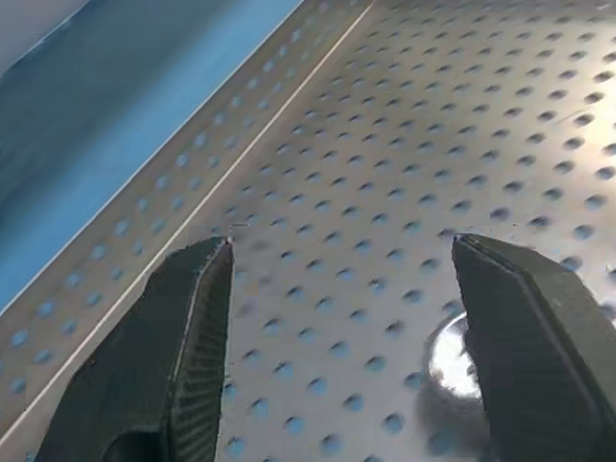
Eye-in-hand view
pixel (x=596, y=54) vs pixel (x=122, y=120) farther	pixel (x=122, y=120)
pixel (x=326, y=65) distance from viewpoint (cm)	33.1
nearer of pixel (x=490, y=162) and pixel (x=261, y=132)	pixel (x=490, y=162)
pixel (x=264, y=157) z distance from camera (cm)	29.1
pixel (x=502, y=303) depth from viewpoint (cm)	8.5
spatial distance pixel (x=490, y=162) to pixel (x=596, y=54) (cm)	8.2
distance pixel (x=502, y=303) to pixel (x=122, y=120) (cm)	33.1
